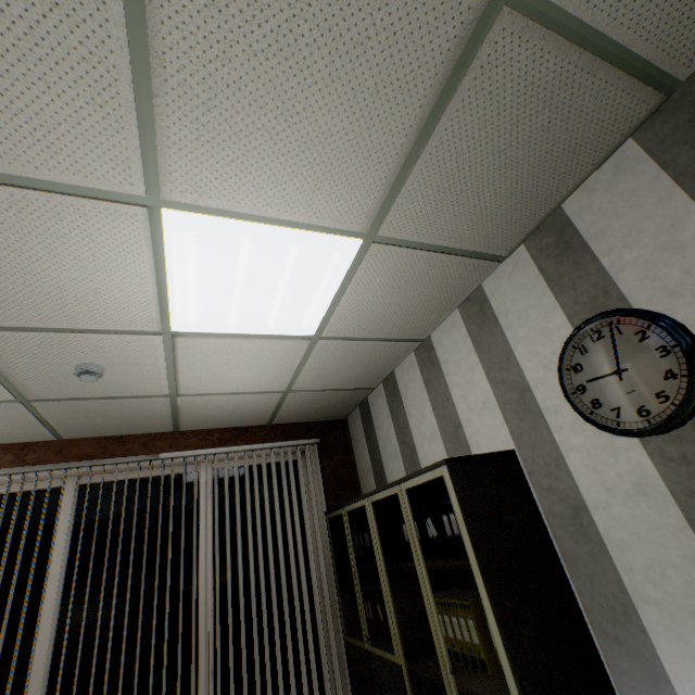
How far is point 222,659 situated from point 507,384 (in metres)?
3.49

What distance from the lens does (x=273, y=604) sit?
3.25m

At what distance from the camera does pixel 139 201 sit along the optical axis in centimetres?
143

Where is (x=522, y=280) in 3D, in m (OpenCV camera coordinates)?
(1.08, -0.41, 2.13)

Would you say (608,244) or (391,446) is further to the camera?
(391,446)

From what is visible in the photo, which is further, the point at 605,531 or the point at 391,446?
the point at 391,446

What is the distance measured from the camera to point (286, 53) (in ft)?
3.57

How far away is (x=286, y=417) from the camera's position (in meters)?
4.07

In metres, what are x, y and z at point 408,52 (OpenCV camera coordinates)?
(0.20, -0.97, 1.15)

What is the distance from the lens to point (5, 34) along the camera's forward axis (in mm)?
935

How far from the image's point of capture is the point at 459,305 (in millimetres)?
2641

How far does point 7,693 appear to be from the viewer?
7.97 feet

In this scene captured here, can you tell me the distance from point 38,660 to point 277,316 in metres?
3.32

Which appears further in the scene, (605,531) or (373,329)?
(373,329)

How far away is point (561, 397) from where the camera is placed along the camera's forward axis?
1897 millimetres

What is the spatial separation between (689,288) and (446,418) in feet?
5.49

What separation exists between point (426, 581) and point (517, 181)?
2257mm

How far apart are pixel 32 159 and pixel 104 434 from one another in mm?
3041

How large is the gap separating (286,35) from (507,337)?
1909 mm

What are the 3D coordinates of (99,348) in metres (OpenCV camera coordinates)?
(-1.58, 0.00, 2.22)

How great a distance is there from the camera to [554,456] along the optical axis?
6.34 ft

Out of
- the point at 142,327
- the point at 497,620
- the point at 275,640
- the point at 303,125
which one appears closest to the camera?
the point at 303,125

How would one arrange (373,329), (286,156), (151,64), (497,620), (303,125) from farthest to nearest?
(373,329) > (497,620) > (286,156) > (303,125) > (151,64)
